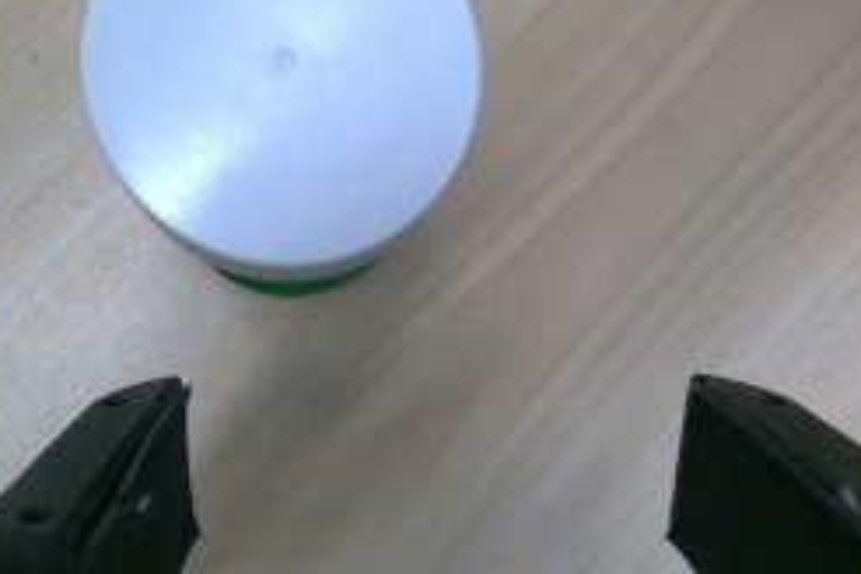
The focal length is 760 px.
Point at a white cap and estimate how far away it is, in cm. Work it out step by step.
Position in the image: (281, 71)
Edges: (92, 119), (474, 119)
Apparent size = 474 - 92 = 382 px
True size ≈ 3.8 cm
Distance from the camera = focal length · true size / apparent size = 760 · 3.8 / 382 = 7.6 cm
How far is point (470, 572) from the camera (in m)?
0.138
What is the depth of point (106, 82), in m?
0.075
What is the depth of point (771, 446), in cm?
8.0
